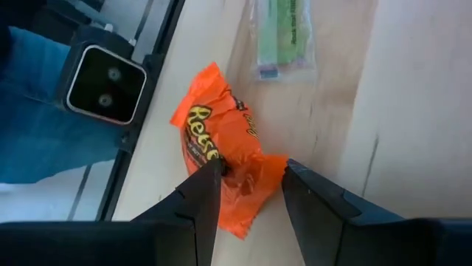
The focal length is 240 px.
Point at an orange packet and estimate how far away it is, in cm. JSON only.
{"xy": [214, 133], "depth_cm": 11.1}
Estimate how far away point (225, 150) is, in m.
0.11
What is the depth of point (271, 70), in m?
0.13
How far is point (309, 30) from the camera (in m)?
0.12
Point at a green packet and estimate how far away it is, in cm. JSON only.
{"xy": [284, 33], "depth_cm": 13.0}
